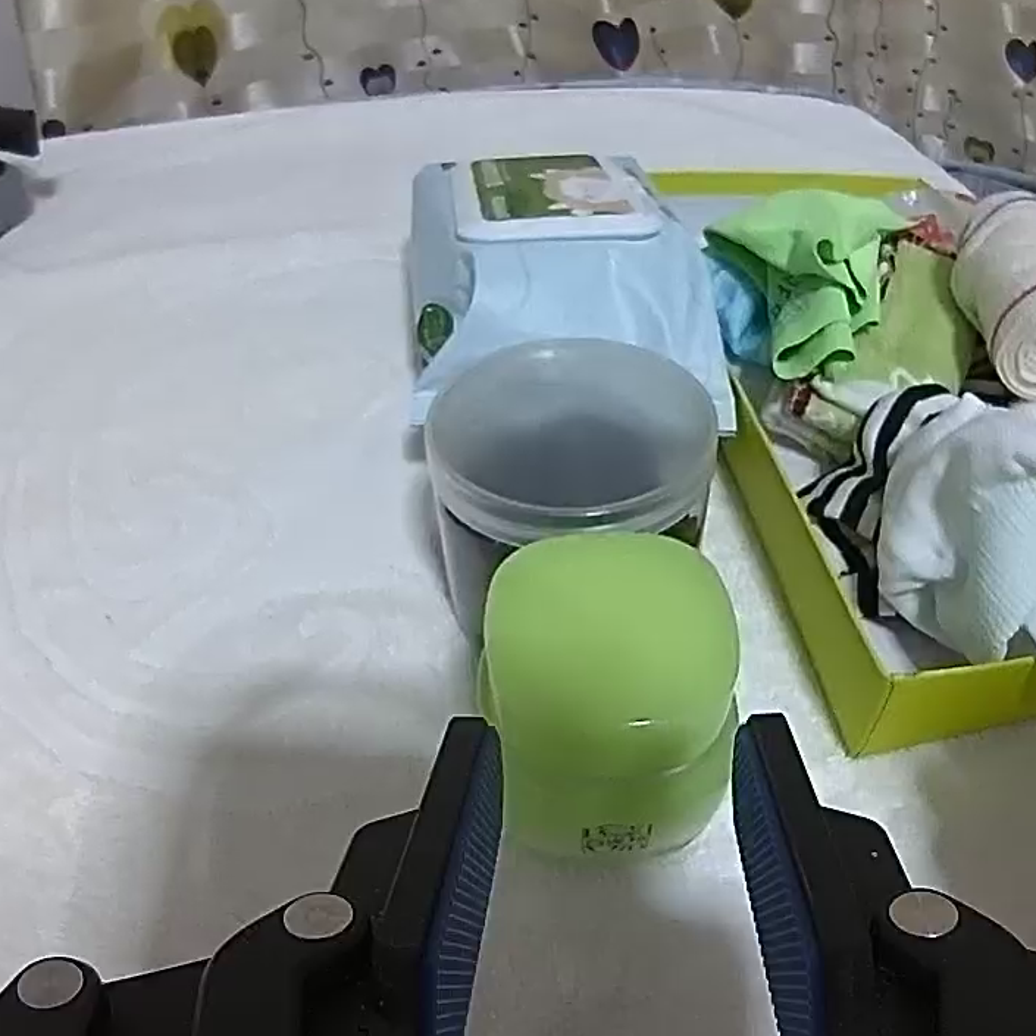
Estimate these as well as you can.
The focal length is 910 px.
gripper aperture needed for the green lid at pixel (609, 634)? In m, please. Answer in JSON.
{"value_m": 0.046}
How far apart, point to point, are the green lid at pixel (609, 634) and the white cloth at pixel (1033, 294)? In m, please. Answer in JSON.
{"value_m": 0.178}
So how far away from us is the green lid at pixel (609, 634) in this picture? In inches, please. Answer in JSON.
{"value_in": 6.5}
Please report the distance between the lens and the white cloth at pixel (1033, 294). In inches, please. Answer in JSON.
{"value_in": 9.8}
